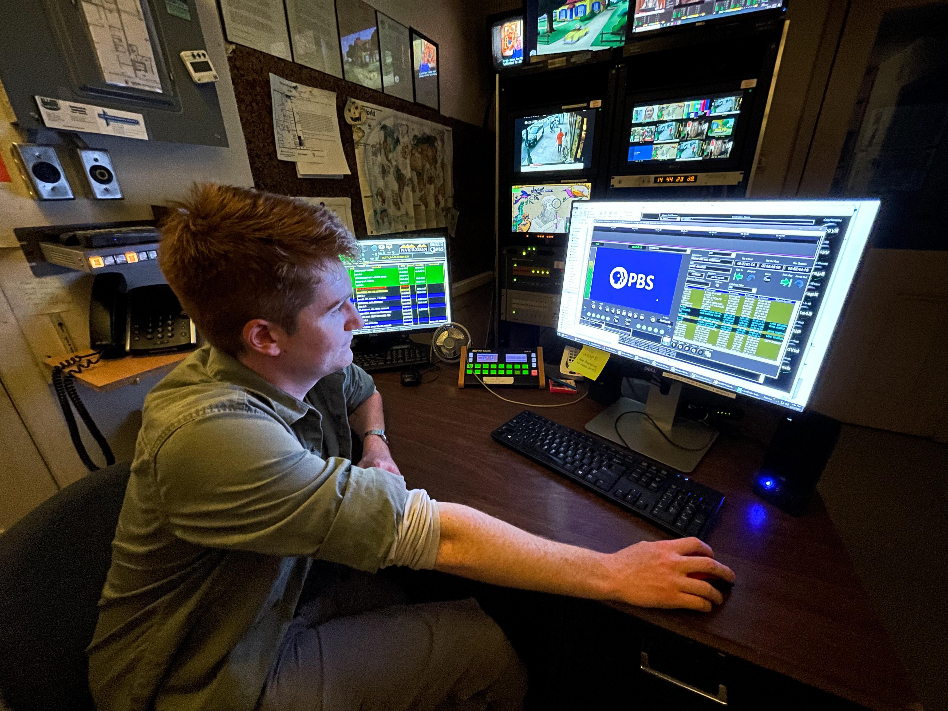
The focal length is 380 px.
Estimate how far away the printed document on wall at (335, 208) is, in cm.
156.9
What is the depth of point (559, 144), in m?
1.795
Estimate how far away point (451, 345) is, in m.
1.396
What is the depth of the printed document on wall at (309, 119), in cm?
137.4
